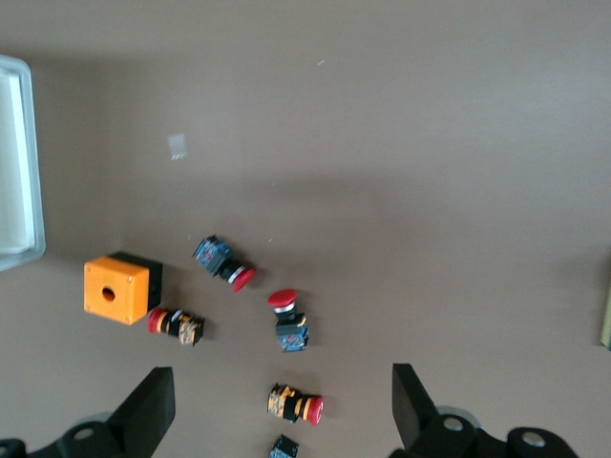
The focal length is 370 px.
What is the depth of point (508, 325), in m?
0.443
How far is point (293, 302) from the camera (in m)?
0.486
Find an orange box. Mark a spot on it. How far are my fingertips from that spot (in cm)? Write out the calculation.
Where the fingertips would meet: at (285, 372), depth ≈ 16.4 cm
Orange box: at (115, 283), depth ≈ 49.4 cm
Ahead = object depth - fingertip depth = 49.4 - 16.4 = 33.0 cm
Right of the fingertips ≈ -24.8 cm
Down from the fingertips ≈ 0.6 cm
Straight-line distance = √(ahead² + right² + down²) = √(33.0² + (-24.8)² + 0.6²) = 41.3 cm
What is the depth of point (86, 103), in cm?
51.1
